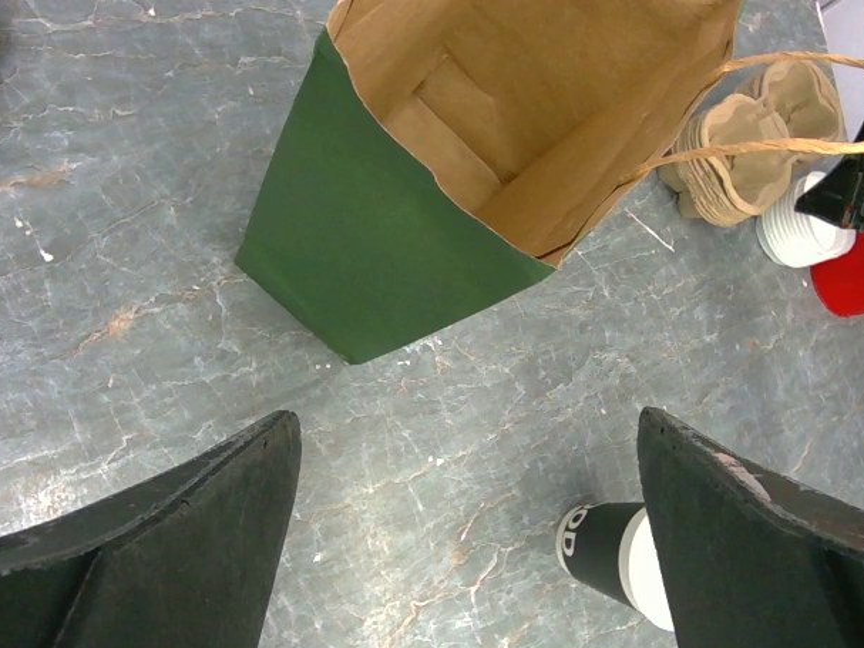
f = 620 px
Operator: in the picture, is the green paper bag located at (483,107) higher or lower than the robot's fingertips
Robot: higher
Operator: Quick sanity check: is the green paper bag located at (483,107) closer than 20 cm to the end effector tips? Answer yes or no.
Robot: no
